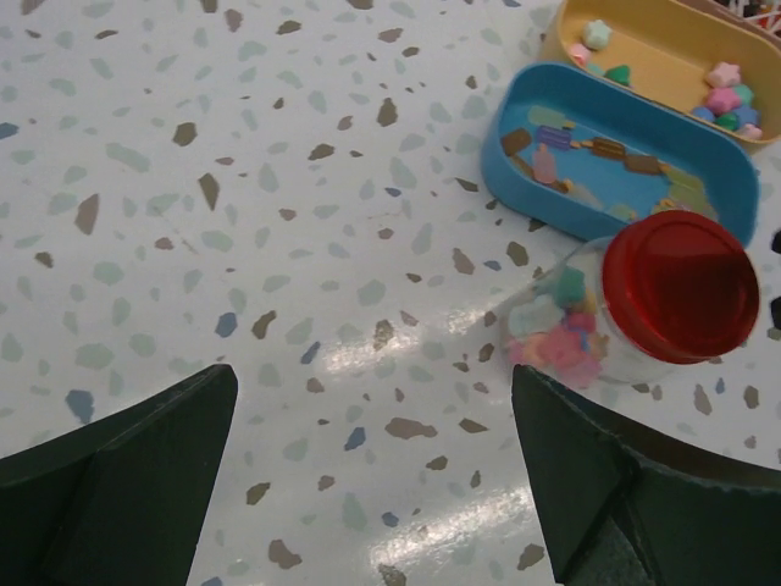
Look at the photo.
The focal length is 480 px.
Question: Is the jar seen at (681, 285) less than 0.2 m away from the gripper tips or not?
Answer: Yes

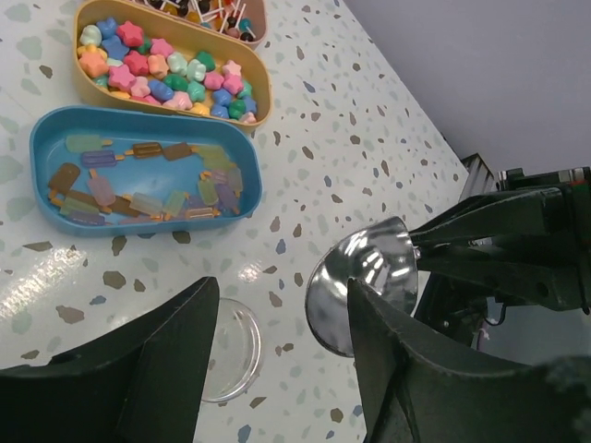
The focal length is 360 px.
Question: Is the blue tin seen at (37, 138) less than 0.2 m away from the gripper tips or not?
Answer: No

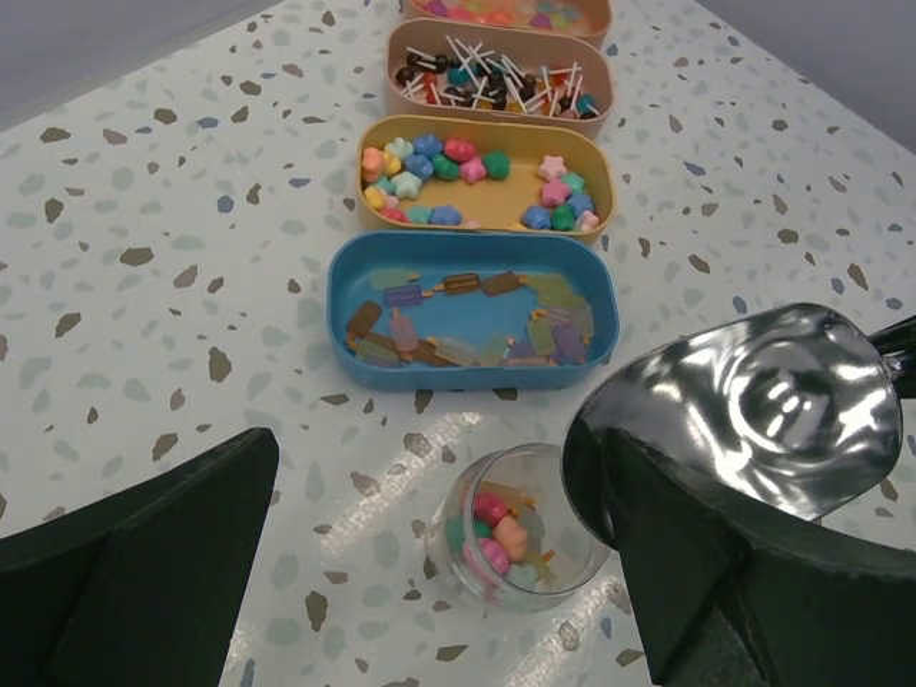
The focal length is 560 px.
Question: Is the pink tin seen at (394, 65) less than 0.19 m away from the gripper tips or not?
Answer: No

